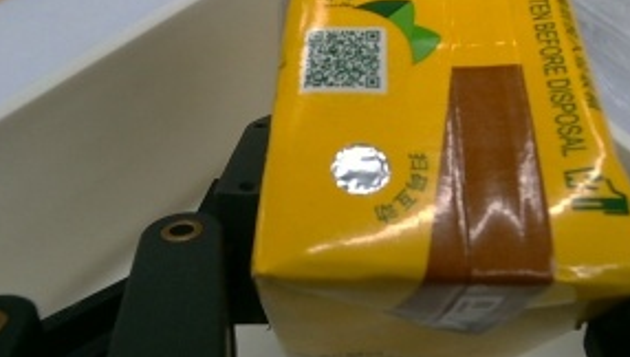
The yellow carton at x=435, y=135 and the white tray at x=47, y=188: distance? around 0.111 m
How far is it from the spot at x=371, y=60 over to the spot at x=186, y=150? around 0.108 m
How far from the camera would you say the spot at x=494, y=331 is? around 0.075 m
